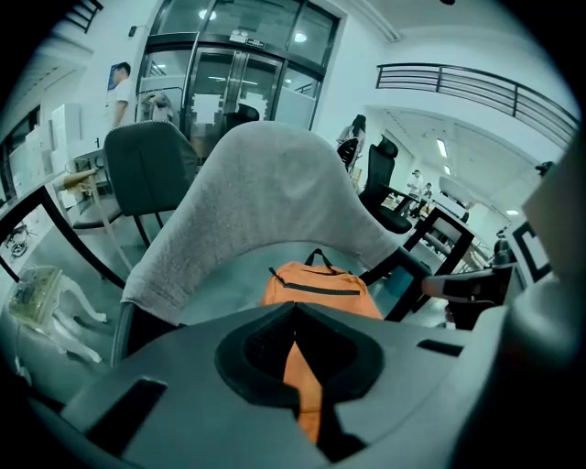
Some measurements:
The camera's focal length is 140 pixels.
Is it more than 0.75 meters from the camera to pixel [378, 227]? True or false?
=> False.
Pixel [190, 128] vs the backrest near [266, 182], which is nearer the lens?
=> The backrest near [266, 182].
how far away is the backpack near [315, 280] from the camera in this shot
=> 0.292 meters.
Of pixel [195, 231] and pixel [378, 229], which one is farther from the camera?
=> Pixel [378, 229].
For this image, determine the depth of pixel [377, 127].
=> 2.933 meters.
